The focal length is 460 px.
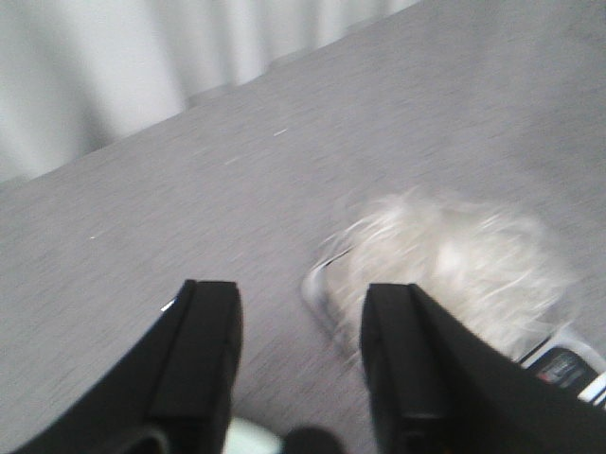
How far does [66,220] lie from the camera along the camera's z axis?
44.0 cm

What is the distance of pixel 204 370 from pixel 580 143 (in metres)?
0.543

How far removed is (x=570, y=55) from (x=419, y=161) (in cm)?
29.0

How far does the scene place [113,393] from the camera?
0.071 meters

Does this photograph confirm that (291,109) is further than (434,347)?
Yes

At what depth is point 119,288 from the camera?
1.306 feet

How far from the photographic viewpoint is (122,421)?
0.065m

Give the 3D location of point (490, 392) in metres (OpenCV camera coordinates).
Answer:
(0.027, 0.027, 0.068)

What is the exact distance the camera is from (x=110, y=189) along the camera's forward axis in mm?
463

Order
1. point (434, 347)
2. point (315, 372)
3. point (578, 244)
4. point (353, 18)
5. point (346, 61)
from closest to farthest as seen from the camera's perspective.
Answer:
point (434, 347), point (315, 372), point (578, 244), point (346, 61), point (353, 18)

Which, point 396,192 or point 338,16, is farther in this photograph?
point 338,16

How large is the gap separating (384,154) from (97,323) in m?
0.317

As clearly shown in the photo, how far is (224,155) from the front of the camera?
493 millimetres

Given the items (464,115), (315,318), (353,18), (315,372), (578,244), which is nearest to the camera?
(315,372)

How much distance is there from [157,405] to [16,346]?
369 mm

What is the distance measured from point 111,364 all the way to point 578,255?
1.341 feet

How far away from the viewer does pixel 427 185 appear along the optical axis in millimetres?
470

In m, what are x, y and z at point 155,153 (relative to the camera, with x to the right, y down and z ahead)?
(-0.157, -0.055, 0.493)

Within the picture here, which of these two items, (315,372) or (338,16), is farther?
(338,16)

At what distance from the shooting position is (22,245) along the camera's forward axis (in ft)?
1.387

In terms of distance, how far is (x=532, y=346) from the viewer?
34.2cm

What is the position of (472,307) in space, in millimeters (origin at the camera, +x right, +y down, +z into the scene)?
(121, 74, 337)

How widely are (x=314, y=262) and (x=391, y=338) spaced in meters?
0.325
